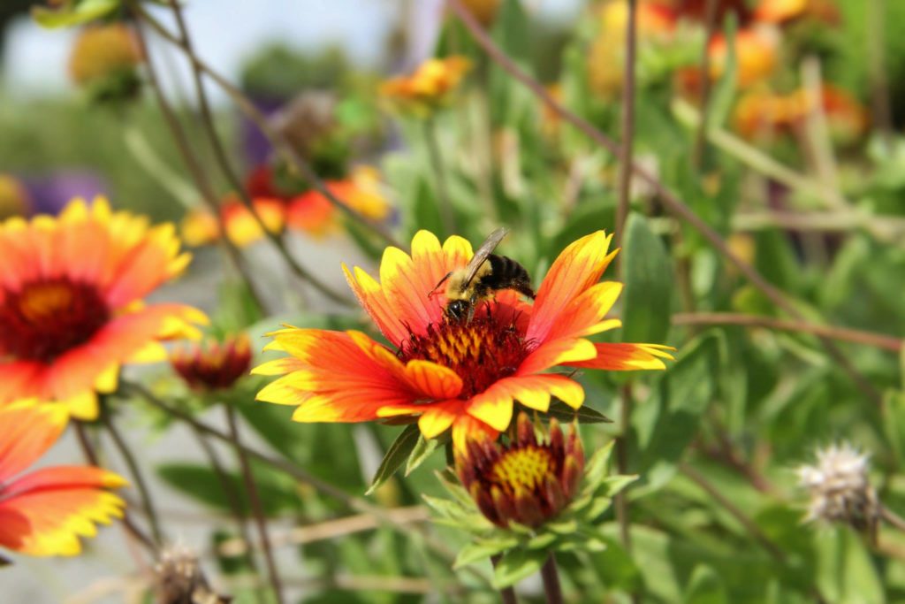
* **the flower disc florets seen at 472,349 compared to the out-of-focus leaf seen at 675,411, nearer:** The flower disc florets
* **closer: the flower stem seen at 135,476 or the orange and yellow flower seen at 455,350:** The orange and yellow flower
